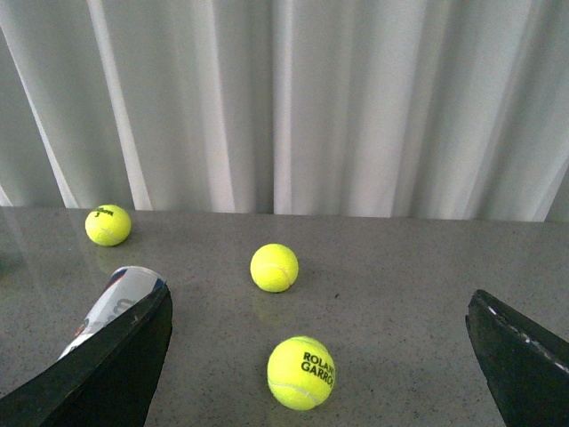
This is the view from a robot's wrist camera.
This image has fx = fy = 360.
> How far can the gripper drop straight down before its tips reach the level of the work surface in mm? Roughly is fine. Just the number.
276
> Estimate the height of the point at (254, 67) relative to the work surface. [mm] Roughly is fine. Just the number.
273
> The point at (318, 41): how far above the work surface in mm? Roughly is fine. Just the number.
317
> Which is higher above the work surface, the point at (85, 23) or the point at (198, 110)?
point at (85, 23)
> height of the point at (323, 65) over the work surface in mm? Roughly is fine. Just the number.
281
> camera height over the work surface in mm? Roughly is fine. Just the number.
344
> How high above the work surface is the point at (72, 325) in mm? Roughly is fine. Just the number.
0
